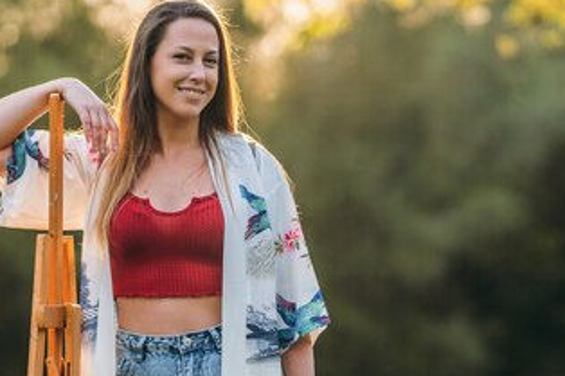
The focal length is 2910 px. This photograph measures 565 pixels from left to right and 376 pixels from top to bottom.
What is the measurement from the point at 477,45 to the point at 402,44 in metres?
1.80

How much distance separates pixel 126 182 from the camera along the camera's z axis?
7.04 m

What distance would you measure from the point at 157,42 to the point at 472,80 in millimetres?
52371

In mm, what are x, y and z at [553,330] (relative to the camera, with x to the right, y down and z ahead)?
(6085, 3193, 65304)

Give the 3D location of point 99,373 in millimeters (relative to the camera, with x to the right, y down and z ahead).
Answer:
(-437, 444, 6973)

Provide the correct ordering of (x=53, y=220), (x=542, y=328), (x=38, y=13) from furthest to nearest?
(x=542, y=328), (x=38, y=13), (x=53, y=220)

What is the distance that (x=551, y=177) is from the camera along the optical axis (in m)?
63.0

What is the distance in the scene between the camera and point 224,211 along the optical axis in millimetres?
7005

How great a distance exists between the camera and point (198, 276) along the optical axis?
22.9 feet

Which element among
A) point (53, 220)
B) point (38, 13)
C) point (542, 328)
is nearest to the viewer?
point (53, 220)

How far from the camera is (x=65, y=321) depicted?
7.00m

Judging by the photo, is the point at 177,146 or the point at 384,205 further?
the point at 384,205

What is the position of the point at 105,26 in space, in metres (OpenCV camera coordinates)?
(-3.38, -3.09, 55.78)

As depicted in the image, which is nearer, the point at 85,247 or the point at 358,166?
the point at 85,247

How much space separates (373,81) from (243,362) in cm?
5343

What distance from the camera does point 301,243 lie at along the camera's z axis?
7.16m

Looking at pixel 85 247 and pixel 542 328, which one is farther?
pixel 542 328

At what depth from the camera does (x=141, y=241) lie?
6.98 meters

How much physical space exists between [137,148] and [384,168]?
5340cm

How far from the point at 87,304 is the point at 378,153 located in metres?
53.4

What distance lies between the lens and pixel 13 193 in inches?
284

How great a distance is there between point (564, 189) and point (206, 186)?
56.5 meters

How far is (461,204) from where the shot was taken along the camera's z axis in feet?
199
